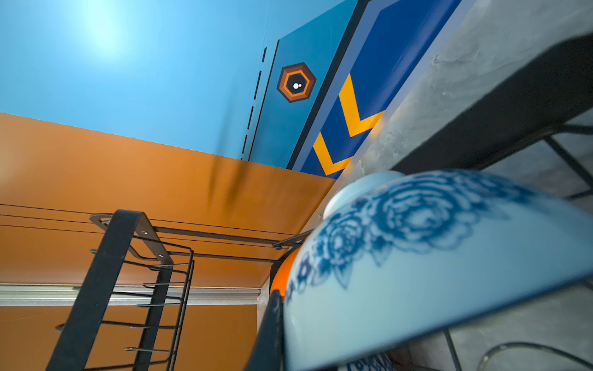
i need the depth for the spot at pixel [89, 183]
0.340 m

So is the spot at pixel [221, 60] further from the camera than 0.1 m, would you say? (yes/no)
yes

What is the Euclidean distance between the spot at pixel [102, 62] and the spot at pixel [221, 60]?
0.125 m

